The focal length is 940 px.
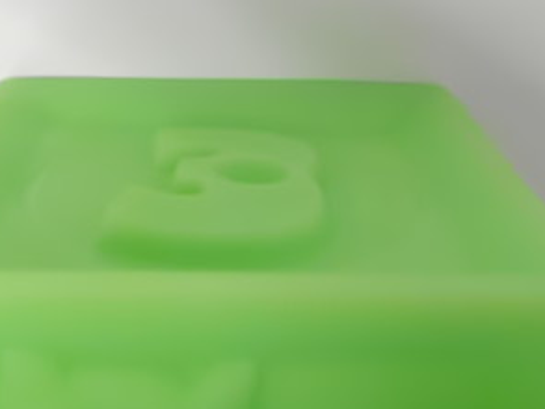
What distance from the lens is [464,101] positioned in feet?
0.359

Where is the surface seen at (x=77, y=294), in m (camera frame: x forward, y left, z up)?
(0.068, 0.014, -0.006)

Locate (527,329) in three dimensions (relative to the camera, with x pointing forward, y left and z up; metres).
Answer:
(0.070, -0.018, -0.009)

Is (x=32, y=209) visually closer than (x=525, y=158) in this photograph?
Yes

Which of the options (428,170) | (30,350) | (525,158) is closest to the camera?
(30,350)

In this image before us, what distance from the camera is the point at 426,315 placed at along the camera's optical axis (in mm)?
69

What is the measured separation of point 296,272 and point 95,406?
0.018 m

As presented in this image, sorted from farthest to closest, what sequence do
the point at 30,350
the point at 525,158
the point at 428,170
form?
the point at 525,158, the point at 428,170, the point at 30,350

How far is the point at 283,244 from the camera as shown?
0.075m

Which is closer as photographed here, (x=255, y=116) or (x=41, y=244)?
(x=41, y=244)

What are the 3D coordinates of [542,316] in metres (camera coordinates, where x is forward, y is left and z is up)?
(0.070, -0.019, -0.008)

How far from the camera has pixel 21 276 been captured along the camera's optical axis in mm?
69

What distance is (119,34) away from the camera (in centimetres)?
10.5

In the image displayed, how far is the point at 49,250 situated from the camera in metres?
0.073

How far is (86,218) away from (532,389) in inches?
1.47

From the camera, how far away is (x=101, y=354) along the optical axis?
69 mm

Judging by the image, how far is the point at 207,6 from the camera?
0.104 metres

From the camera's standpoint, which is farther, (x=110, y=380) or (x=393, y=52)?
(x=393, y=52)

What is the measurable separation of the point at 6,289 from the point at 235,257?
0.018 metres

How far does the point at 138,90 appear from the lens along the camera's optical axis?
10.4 cm
